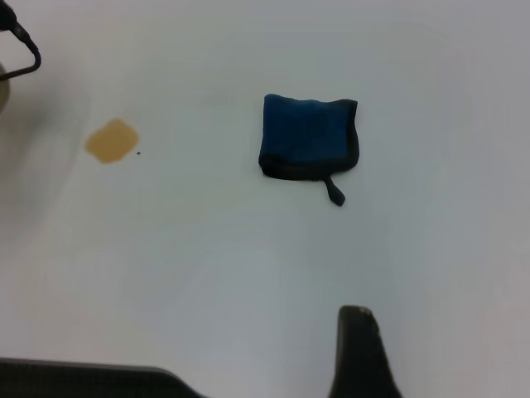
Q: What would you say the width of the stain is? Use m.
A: 0.058 m
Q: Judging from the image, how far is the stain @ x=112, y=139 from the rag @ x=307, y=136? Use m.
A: 0.233 m
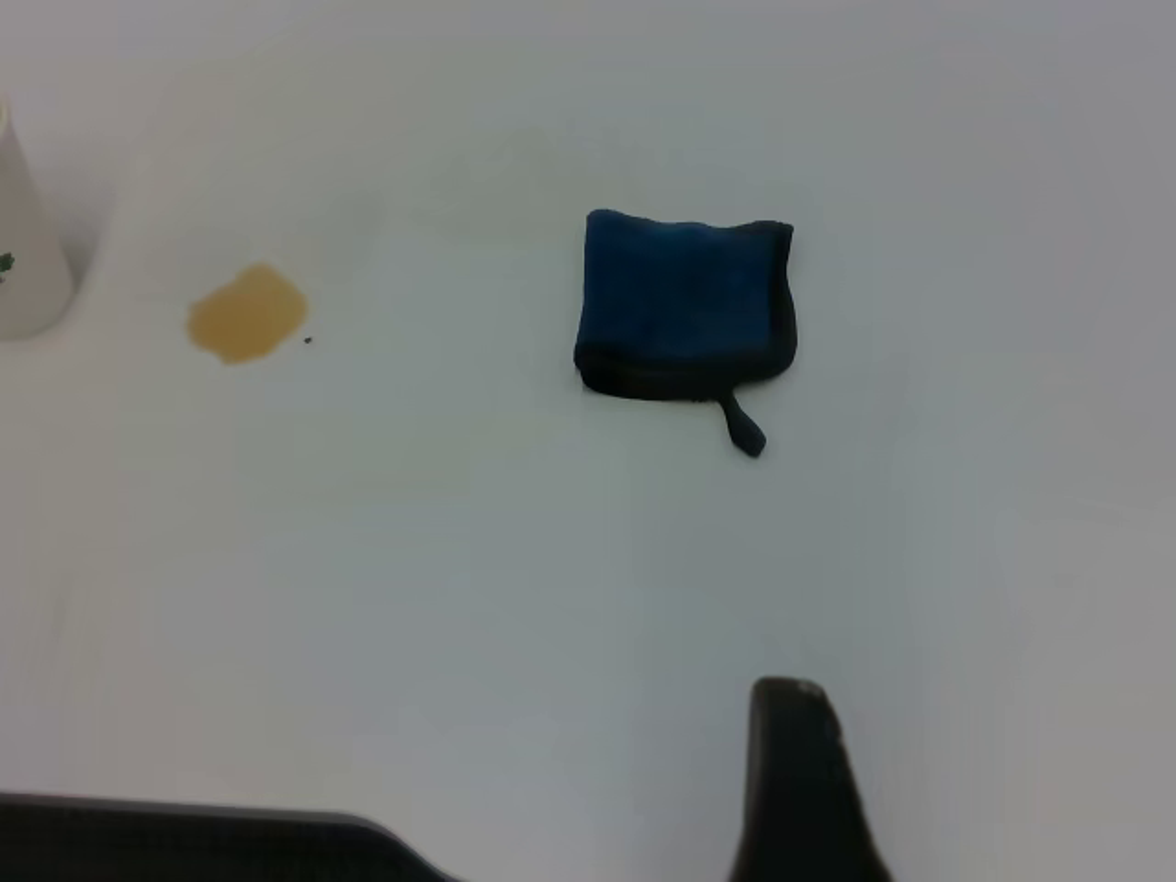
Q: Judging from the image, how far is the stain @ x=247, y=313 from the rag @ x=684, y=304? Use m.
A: 0.235 m
